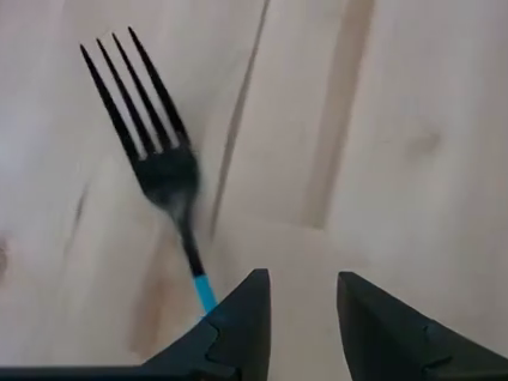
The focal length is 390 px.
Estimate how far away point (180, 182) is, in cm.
15.7
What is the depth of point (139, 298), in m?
0.155
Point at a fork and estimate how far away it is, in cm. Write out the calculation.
Pixel: (165, 169)
Edge pixels: (138, 181), (194, 156)
Size in the image = √((194 − 138)² + (181 − 156)²) = 61 px
Actual size ≈ 2.5 cm
Depth = focal length × actual size ÷ size in the image = 390 × 2.5 ÷ 61 = 16.0 cm
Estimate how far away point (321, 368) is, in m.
0.150
